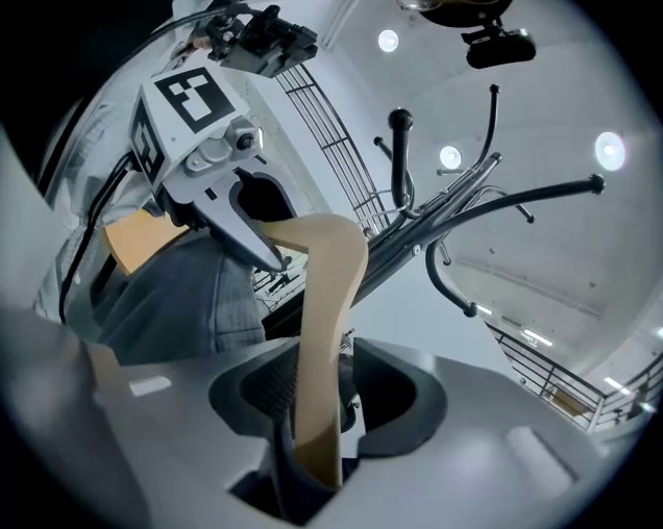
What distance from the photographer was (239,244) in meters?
0.12

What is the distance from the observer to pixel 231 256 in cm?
12.6

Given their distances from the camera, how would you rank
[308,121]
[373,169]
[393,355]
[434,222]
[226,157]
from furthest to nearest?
[373,169]
[308,121]
[434,222]
[226,157]
[393,355]

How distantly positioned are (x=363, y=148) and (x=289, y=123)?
6.147 ft

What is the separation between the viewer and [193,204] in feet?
0.30

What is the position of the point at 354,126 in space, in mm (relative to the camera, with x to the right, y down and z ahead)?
(576, -3364, 3075)

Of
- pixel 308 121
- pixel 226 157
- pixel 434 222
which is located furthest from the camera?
pixel 308 121

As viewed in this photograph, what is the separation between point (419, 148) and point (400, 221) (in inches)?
191.61

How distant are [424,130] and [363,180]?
2114mm

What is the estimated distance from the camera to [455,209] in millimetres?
183

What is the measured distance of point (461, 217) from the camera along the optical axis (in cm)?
15.5

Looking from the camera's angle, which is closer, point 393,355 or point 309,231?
point 393,355

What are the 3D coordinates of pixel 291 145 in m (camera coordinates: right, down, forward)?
(-0.931, -2.776, 3.076)

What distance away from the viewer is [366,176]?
3655 mm

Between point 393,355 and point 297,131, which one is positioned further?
point 297,131

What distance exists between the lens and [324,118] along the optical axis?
2873mm

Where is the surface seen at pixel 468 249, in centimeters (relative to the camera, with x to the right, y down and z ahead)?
(445.0, -47.9, 416.0)

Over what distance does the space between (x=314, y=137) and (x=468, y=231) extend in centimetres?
498.2

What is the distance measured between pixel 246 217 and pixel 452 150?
444.6cm

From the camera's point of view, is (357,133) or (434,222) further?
(357,133)

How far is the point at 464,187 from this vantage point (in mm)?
195

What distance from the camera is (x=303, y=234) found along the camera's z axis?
12.9 cm

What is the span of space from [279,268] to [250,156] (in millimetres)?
116
